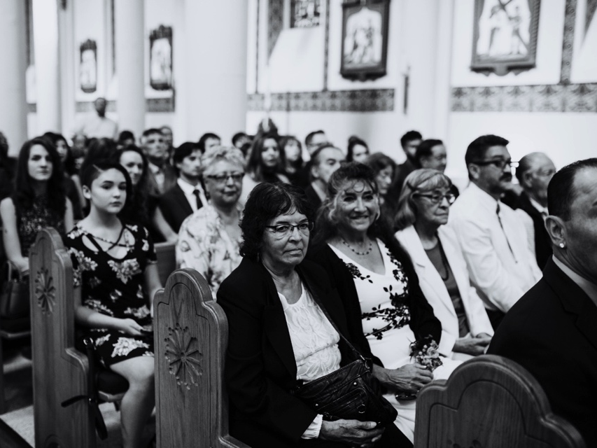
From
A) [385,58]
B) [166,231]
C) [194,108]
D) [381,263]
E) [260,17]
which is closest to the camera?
[381,263]

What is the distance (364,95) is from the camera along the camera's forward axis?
11.5 m

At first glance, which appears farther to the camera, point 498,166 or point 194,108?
point 194,108

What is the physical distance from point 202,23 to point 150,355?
369 cm

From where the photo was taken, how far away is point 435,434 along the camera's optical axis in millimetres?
1555

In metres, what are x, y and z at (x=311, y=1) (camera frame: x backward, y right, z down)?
(-12.47, 0.27, -4.46)

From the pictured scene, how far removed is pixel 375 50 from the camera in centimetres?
1116

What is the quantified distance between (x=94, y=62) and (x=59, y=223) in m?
15.0

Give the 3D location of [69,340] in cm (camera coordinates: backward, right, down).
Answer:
(-298, -110, 56)

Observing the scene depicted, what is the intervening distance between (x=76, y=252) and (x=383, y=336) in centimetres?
158

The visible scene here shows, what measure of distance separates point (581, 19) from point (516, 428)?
8.20m

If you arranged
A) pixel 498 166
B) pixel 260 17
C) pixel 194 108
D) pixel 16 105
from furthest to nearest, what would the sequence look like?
pixel 260 17, pixel 16 105, pixel 194 108, pixel 498 166

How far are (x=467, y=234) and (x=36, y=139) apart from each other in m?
2.91

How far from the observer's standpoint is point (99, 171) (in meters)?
3.34

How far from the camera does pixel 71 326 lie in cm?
297

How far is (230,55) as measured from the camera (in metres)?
5.80

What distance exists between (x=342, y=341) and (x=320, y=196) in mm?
2782

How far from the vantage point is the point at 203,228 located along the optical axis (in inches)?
134

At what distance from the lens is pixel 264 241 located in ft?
7.69

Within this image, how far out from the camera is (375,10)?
1106 centimetres

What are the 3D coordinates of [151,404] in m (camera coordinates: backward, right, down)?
(-2.90, -0.69, 0.84)

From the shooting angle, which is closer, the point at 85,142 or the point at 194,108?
the point at 194,108

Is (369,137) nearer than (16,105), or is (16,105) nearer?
(16,105)
